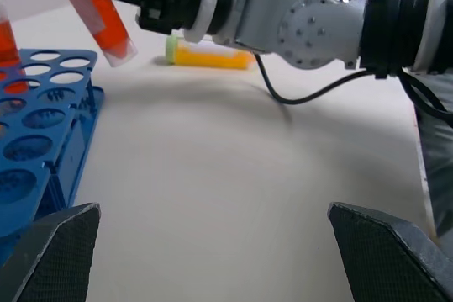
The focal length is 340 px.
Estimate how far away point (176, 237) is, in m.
0.203
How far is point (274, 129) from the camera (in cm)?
30.4
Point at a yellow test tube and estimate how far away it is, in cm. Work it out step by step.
Position in the image: (205, 53)
Opposite edges: (166, 49), (252, 60)
Size in the image = sqrt((252 - 166)^2 + (60 - 49)^2) = 87 px
True size ≈ 11.1 cm
Distance = focal length * true size / size in the image = 340 * 11.1 / 87 = 43.4 cm
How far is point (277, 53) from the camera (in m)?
0.300
